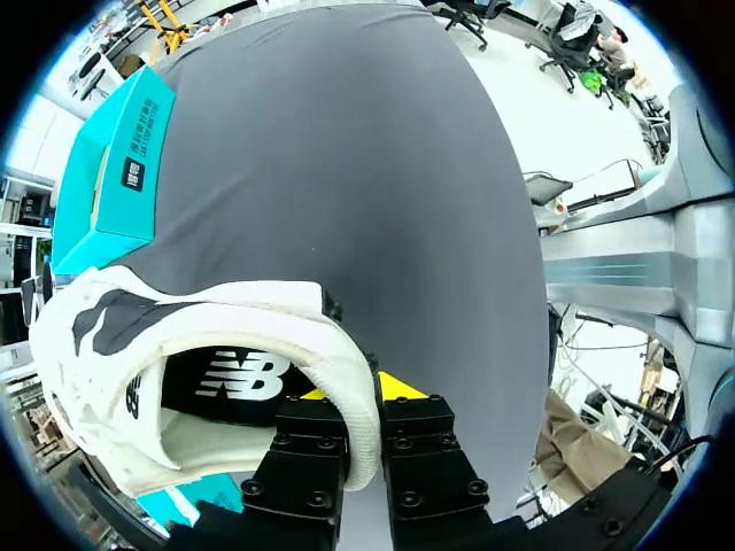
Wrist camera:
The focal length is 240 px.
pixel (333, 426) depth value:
3 in.
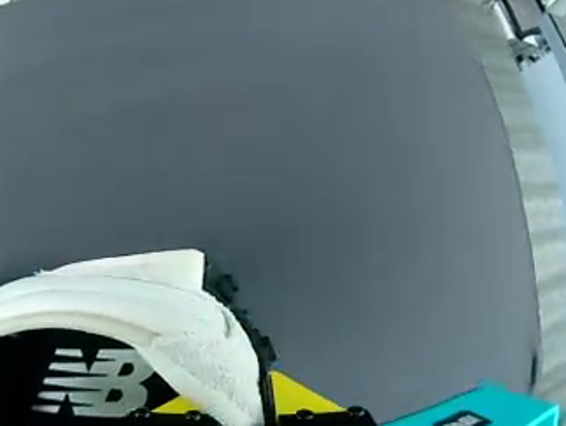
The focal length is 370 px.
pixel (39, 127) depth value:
15 in.
